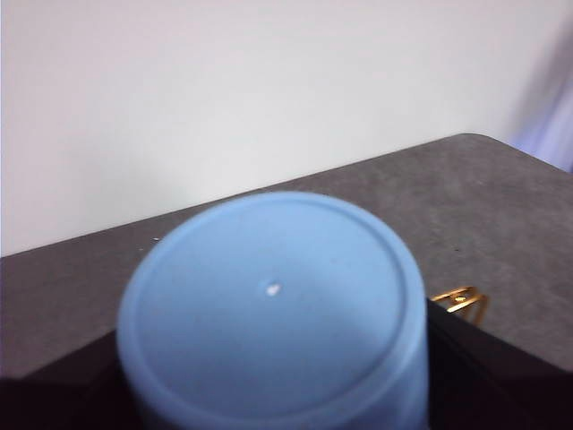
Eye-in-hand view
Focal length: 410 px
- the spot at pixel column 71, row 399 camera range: 54 mm.
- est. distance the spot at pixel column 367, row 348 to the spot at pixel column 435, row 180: 749 mm.
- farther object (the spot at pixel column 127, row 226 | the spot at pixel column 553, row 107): The spot at pixel column 553, row 107.
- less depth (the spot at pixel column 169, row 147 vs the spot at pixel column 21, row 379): The spot at pixel column 21, row 379.
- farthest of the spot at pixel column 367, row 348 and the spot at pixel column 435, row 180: The spot at pixel column 435, row 180.
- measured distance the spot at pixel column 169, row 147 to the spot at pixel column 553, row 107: 973 mm.
